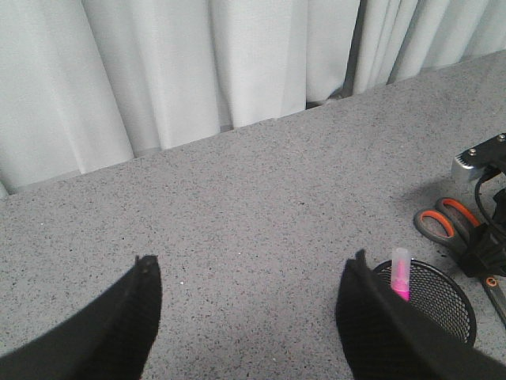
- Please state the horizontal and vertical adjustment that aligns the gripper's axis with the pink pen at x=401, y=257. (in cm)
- The alignment correction needed for the pink pen at x=401, y=257 in the gripper's own frame is 13.0 centimetres to the right and 11.3 centimetres down.
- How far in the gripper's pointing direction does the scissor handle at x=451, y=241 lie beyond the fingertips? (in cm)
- That'd be 31.5 centimetres.
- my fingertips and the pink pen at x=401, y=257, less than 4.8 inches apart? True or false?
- false
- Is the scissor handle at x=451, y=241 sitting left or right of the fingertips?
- My answer: right.
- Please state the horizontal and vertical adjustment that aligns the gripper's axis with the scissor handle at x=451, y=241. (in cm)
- The gripper should go 24.3 centimetres to the right and 17.0 centimetres down.
